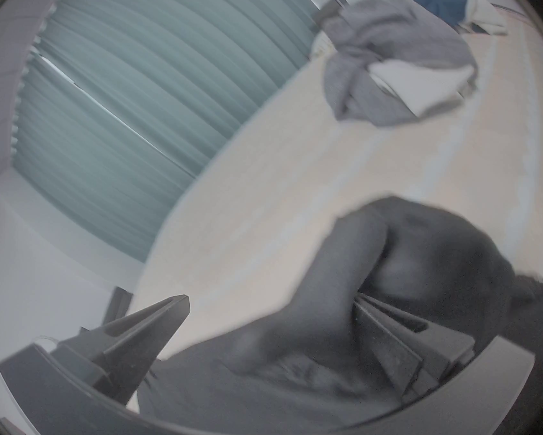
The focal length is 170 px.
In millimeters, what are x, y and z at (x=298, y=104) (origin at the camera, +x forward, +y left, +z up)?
(419, -80, 321)

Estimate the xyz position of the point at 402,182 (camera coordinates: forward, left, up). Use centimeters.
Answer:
(12.1, -11.4, 2.9)

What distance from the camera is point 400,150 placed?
0.135 metres

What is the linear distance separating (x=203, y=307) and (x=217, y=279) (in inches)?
1.90

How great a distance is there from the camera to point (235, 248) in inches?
9.90

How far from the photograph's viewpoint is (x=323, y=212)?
17.0 centimetres

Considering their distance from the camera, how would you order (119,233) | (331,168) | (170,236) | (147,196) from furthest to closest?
(119,233)
(147,196)
(170,236)
(331,168)

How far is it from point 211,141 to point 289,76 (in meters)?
0.812

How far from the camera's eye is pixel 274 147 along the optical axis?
1.170ft

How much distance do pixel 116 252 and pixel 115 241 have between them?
17.9 centimetres

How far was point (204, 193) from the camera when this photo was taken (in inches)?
24.93

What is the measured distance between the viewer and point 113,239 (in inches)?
62.08

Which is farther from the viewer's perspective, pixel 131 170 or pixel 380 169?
pixel 131 170

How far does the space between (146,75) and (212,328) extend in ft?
5.092

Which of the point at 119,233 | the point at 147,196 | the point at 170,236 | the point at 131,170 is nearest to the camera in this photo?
the point at 170,236

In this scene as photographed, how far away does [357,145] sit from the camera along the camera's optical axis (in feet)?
0.599

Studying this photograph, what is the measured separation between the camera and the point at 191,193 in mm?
892

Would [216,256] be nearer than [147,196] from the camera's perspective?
Yes

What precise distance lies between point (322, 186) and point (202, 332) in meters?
0.251

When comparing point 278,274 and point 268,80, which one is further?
point 268,80

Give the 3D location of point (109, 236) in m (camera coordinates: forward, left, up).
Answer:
(1.533, 2.023, -0.253)

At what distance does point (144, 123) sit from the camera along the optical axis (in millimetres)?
991

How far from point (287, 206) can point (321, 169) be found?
6.5 cm
